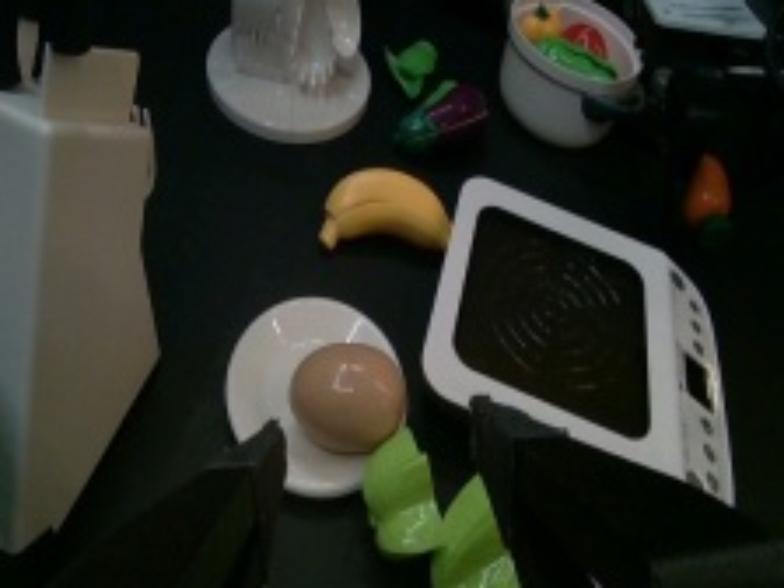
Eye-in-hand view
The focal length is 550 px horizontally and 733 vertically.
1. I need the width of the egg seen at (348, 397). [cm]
Best guess: 5.2 cm.
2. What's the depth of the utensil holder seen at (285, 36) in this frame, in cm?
Looks like 37.5 cm.
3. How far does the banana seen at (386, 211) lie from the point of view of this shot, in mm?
The depth is 330 mm.
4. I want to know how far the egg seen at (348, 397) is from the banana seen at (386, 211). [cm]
Around 11.4 cm.
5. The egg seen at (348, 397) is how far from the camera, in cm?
24.9 cm or so.
